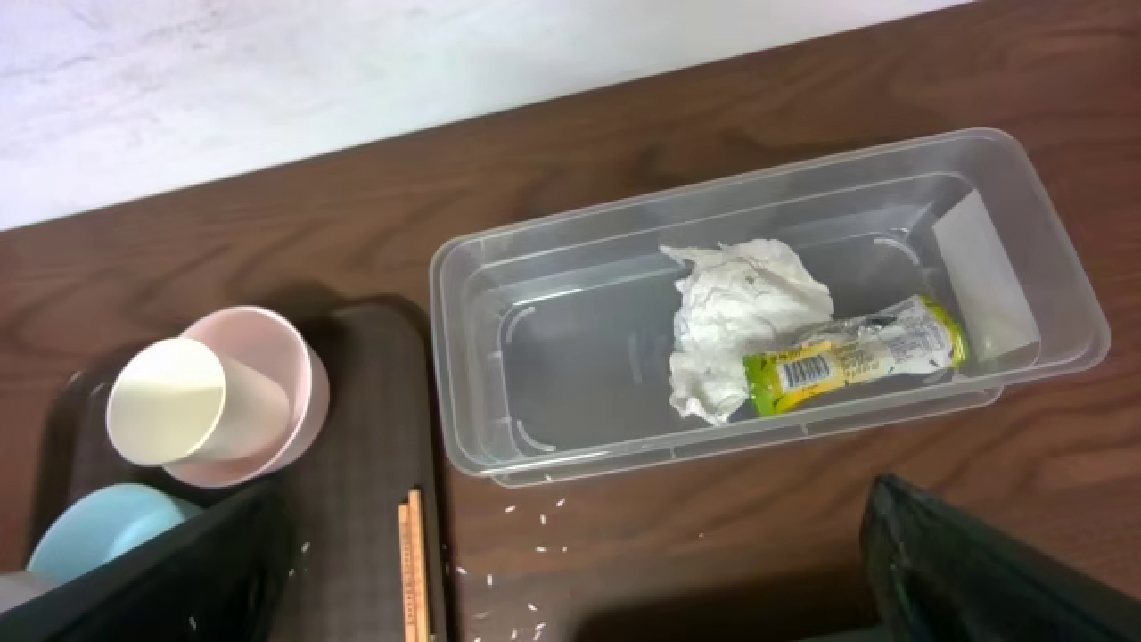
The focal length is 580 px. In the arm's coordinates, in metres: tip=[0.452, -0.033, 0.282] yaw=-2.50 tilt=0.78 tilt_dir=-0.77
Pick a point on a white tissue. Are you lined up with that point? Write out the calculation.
White tissue: pixel (755, 296)
Going straight down, the gripper lands at: (636, 527)
Gap right in the image ≈ 0.080 m
Gap up in the image ≈ 0.137 m
Image right, in the arm's axes = (cos(yaw), sin(yaw)) = (cos(-2.50), sin(-2.50)) = (-0.801, -0.598)
Image up, in the arm's axes = (-sin(yaw), cos(yaw)) = (0.598, -0.801)
Move = gap right × image right + gap up × image up = 0.080 × (-0.801, -0.598) + 0.137 × (0.598, -0.801) = (0.018, -0.158) m
New position = tip + move = (0.452, -0.033) + (0.018, -0.158) = (0.470, -0.191) m
Distance to move = √(0.018² + (-0.158)²) = 0.159 m
Lined up (within 0.02 m)? 0.159 ≥ 0.02, so no
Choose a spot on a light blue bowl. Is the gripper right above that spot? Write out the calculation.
Light blue bowl: pixel (125, 514)
Going straight down, the gripper lands at: (636, 527)
Gap right in the image ≈ -0.342 m
Gap up in the image ≈ 0.003 m
Image right, in the arm's axes = (cos(yaw), sin(yaw)) = (cos(-2.50), sin(-2.50)) = (-0.801, -0.598)
Image up, in the arm's axes = (-sin(yaw), cos(yaw)) = (0.598, -0.801)
Move = gap right × image right + gap up × image up = -0.342 × (-0.801, -0.598) + 0.003 × (0.598, -0.801) = (0.276, 0.202) m
New position = tip + move = (0.452, -0.033) + (0.276, 0.202) = (0.728, 0.169) m
Distance to move = √(0.276² + 0.202²) = 0.342 m
Lined up (within 0.02 m)? 0.342 ≥ 0.02, so no
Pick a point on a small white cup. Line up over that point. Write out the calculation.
Small white cup: pixel (197, 409)
Going straight down, the gripper lands at: (636, 527)
Gap right in the image ≈ -0.253 m
Gap up in the image ≈ 0.063 m
Image right, in the arm's axes = (cos(yaw), sin(yaw)) = (cos(-2.50), sin(-2.50)) = (-0.801, -0.598)
Image up, in the arm's axes = (-sin(yaw), cos(yaw)) = (0.598, -0.801)
Move = gap right × image right + gap up × image up = -0.253 × (-0.801, -0.598) + 0.063 × (0.598, -0.801) = (0.240, 0.101) m
New position = tip + move = (0.452, -0.033) + (0.240, 0.101) = (0.692, 0.068) m
Distance to move = √(0.240² + 0.101²) = 0.260 m
Lined up before the move (within 0.02 m)? 0.260 ≥ 0.02, so no
